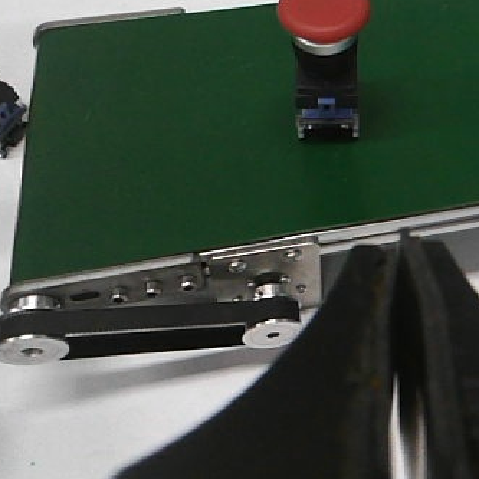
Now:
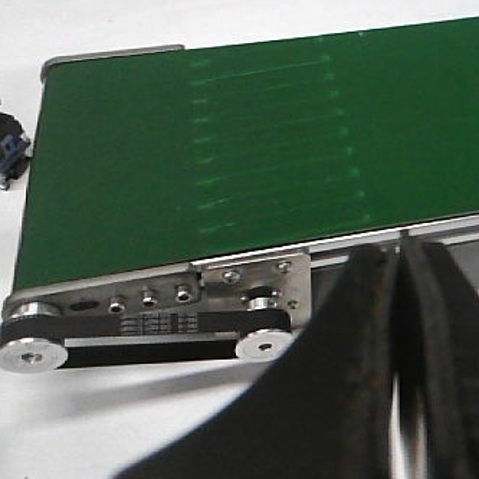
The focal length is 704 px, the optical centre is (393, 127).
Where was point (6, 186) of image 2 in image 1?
[3, 154]
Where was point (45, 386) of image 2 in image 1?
[50, 369]
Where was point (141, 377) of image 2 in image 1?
[149, 360]
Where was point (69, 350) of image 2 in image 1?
[71, 342]
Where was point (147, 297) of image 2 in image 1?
[150, 288]
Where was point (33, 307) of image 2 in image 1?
[32, 300]
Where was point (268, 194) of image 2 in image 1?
[274, 178]
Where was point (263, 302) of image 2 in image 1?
[272, 289]
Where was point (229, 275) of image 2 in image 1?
[235, 265]
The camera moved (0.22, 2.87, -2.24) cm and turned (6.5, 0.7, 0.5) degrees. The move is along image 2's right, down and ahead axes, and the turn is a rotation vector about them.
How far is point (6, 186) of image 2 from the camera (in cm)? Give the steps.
Same point in image 1: (3, 154)
Lens distortion: small
Without the rotation = (3, 154) rotated by (-6.5, -0.7, -0.5) degrees = (-12, 239)
Shift in y = 239 - 186 = 53 px
Pixels from centre = 239 - 127 = 112 px
Depth = (focal length * move down - pixels from centre * move ahead) / shift = (704 * 2.87 - 112 * (-2.24)) / 53 = (2020.48 - (-250.88)) / 53 = 2271.36 / 53 = 42.9 cm
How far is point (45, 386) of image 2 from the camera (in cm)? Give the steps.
Same point in image 1: (50, 369)
Lens distortion: small
Without the rotation = (50, 369) rotated by (-6.5, -0.7, -0.5) degrees = (25, 467)
Shift in y = 467 - 386 = 81 px
Pixels from centre = 467 - 127 = 340 px
Depth = (focal length * move down - pixels from centre * move ahead) / shift = (704 * 2.87 - 340 * (-2.24)) / 81 = (2020.48 - (-761.6)) / 81 = 2782.08 / 81 = 34.3 cm
